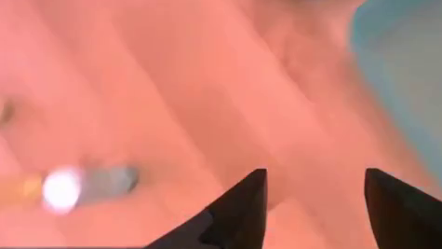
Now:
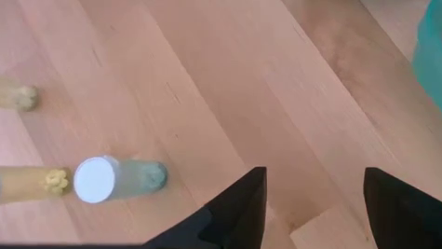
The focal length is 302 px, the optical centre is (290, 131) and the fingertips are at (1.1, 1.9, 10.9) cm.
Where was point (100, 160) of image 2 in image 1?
[73, 166]
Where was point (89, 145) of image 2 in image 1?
[63, 152]
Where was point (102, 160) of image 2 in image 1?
[76, 166]
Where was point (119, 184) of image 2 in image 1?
[93, 188]
